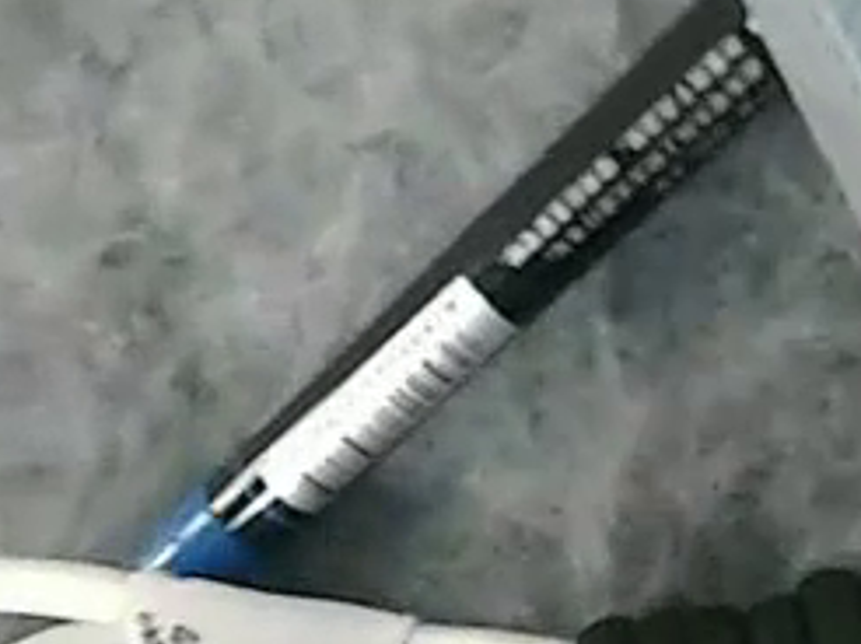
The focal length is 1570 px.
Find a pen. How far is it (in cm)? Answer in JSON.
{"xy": [698, 85], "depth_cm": 14.5}
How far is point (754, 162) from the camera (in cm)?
15.3
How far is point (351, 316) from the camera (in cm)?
16.7
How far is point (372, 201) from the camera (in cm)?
16.3
